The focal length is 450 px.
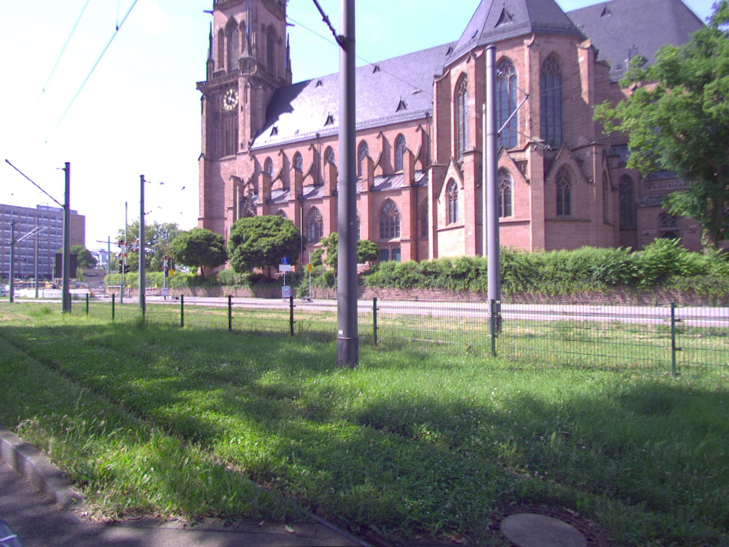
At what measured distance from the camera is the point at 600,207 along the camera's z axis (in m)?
36.2

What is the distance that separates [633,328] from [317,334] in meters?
9.18

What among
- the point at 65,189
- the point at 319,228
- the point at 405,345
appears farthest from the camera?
the point at 319,228

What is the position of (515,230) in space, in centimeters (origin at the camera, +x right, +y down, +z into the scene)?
(1161, -318, 3604)

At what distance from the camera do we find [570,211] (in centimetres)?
3633

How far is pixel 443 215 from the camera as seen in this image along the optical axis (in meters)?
40.5

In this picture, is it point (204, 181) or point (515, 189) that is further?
point (204, 181)

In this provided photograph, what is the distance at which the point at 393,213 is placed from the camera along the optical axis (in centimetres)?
5227

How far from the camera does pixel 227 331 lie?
43.6ft

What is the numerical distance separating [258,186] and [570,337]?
5893 cm

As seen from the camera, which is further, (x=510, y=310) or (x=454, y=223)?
(x=454, y=223)

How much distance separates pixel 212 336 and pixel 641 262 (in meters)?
23.5

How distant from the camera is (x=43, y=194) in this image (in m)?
20.6

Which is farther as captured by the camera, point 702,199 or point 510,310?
point 702,199

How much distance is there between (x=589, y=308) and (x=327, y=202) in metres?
34.6

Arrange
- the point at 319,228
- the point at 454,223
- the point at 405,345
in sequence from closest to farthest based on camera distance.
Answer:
the point at 405,345 < the point at 454,223 < the point at 319,228

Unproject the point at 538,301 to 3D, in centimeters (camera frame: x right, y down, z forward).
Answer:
(1071, 167, 2898)

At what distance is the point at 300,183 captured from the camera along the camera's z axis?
57.7 meters

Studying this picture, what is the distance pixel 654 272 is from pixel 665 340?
15.8 metres

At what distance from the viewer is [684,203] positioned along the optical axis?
99.3 feet

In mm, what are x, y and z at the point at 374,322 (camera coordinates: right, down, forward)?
(362, 1887, 18223)

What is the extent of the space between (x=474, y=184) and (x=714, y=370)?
103 feet

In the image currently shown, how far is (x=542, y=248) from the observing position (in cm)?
3502
